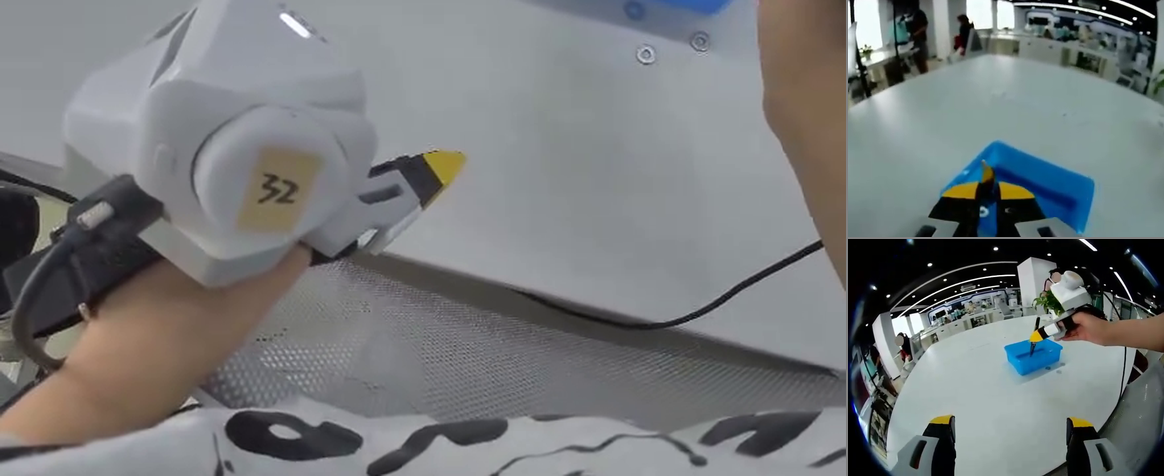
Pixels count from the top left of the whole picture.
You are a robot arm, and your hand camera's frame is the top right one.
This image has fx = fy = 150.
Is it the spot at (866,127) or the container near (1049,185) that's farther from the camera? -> The more distant is the spot at (866,127).
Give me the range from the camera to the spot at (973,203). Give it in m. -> Around 0.072 m.
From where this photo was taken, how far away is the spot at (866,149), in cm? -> Looks like 23.0 cm.
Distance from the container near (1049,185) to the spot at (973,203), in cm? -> About 17.2 cm apart.
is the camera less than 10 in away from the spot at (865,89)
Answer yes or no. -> No
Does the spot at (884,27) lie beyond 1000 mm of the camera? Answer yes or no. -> Yes
